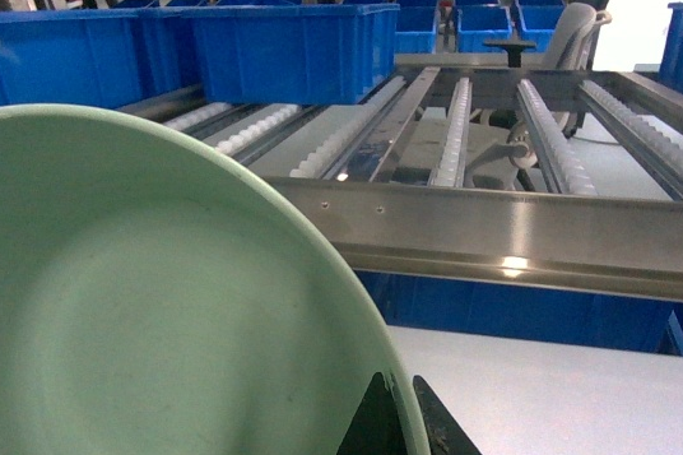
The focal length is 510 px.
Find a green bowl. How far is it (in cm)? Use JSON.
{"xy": [158, 349], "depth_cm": 12.5}
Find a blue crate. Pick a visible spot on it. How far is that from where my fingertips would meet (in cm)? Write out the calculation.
Where the fingertips would meet: pixel (396, 389), depth ≈ 10.1 cm
Blue crate: pixel (331, 50), depth ≈ 93.1 cm
Ahead = object depth − fingertip depth = 93.1 − 10.1 = 83.0 cm
Right of the fingertips ≈ -4.5 cm
Down from the fingertips ≈ -43.1 cm
Total distance = √(ahead² + right² + down²) = √(83.0² + (-4.5)² + (-43.1)²) = 93.6 cm
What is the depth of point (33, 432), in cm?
12.7
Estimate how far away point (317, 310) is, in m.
0.105
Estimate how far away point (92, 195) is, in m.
0.102
